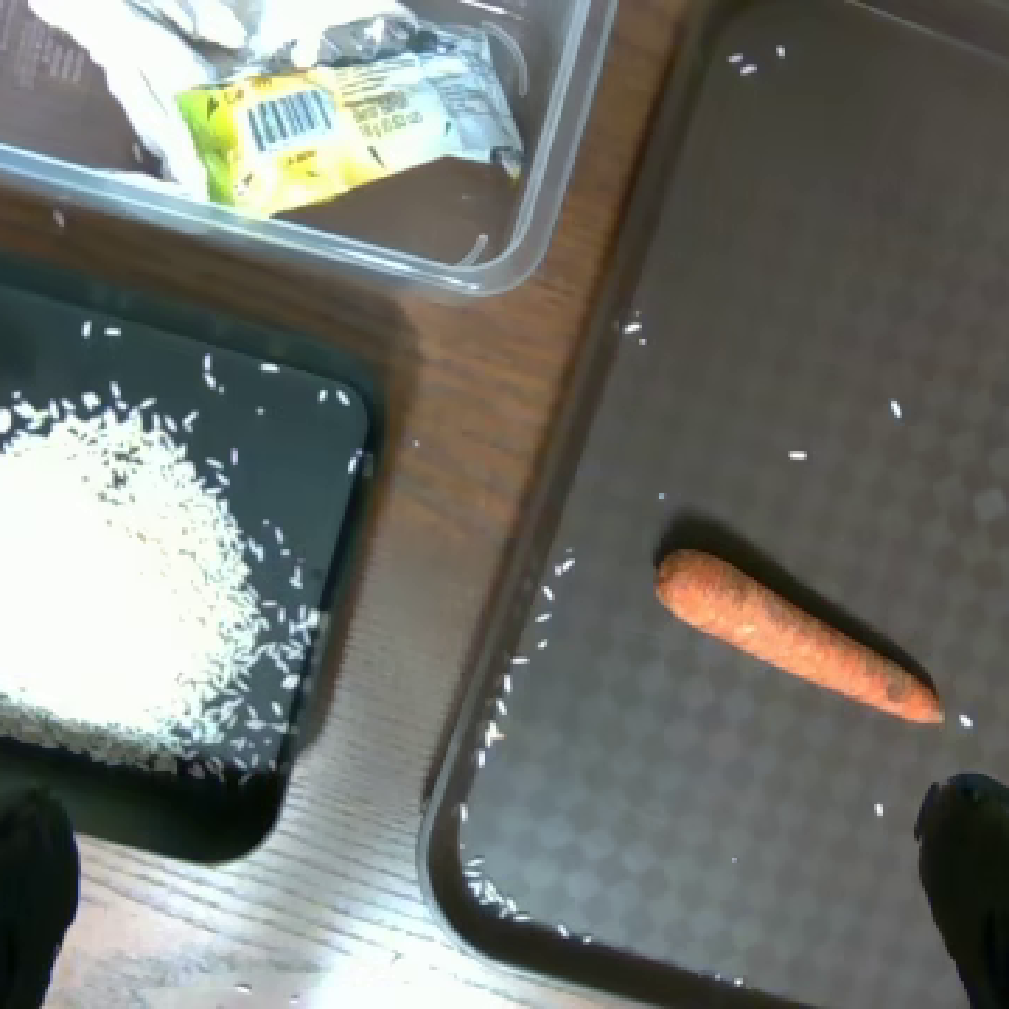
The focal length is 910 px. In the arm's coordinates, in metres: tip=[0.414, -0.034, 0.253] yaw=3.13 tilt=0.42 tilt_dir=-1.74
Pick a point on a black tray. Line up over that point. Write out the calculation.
Black tray: pixel (993, 242)
Where the gripper would land: (442, 565)
Gap right in the image ≈ 0.215 m
Gap up in the image ≈ 0.128 m
Image right, in the arm's axes = (cos(yaw), sin(yaw)) = (cos(3.13), sin(3.13)) = (-1.000, 0.012)
Image up, in the arm's axes = (-sin(yaw), cos(yaw)) = (-0.012, -1.000)
Move = gap right × image right + gap up × image up = 0.215 × (-1.000, 0.012) + 0.128 × (-0.012, -1.000) = (-0.217, -0.125) m
Target = tip + move = (0.414, -0.034) + (-0.217, -0.125) = (0.197, -0.159) m
Distance to move = √((-0.217)² + (-0.125)²) = 0.250 m
Lined up already (within 0.02 m)? 0.250 ≥ 0.02, so no
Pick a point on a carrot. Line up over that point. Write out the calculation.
Carrot: pixel (713, 598)
Where the gripper would land: (442, 565)
Gap right in the image ≈ 0.098 m
Gap up in the image ≈ -0.009 m
Image right, in the arm's axes = (cos(yaw), sin(yaw)) = (cos(3.13), sin(3.13)) = (-1.000, 0.012)
Image up, in the arm's axes = (-sin(yaw), cos(yaw)) = (-0.012, -1.000)
Move = gap right × image right + gap up × image up = 0.098 × (-1.000, 0.012) + (-0.009) × (-0.012, -1.000) = (-0.098, 0.010) m
Target = tip + move = (0.414, -0.034) + (-0.098, 0.010) = (0.316, -0.024) m
Distance to move = √((-0.098)² + 0.010²) = 0.099 m
Lined up already (within 0.02 m)? 0.099 ≥ 0.02, so no
